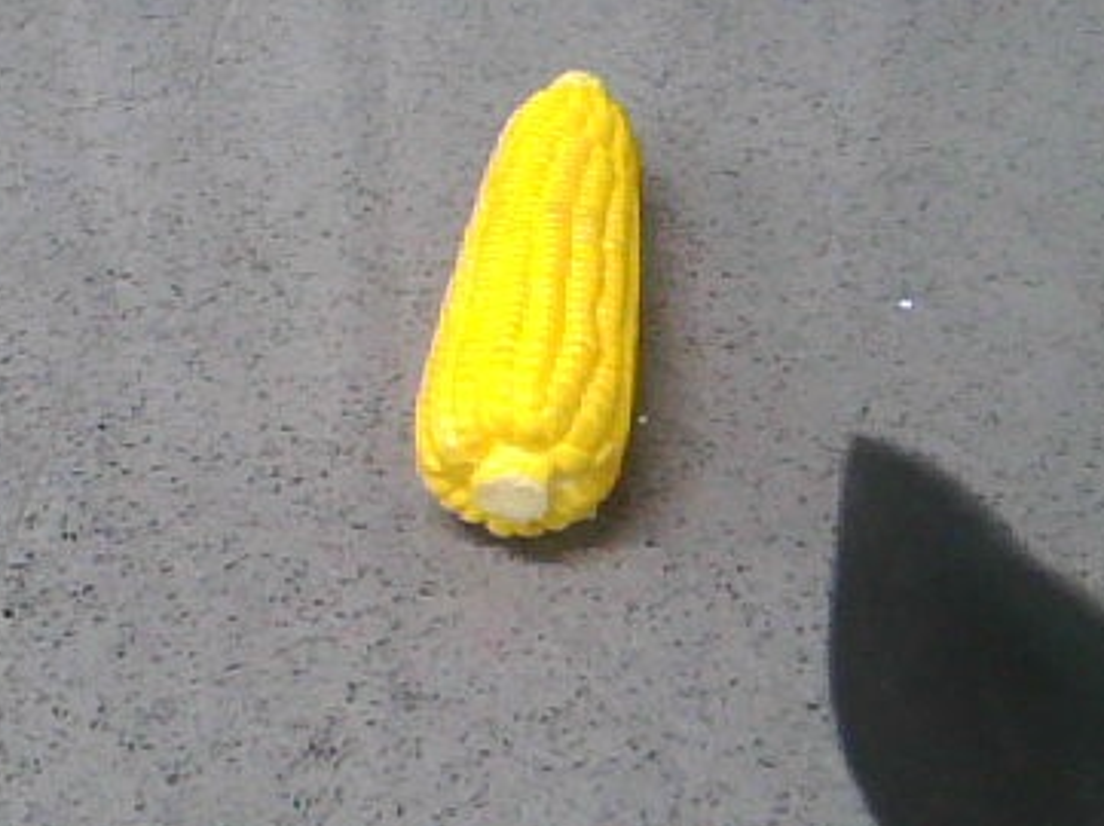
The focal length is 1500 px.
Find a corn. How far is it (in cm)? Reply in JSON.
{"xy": [530, 365], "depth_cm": 34.8}
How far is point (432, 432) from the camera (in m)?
0.35
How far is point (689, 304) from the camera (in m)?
0.43
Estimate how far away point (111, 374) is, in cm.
41.6
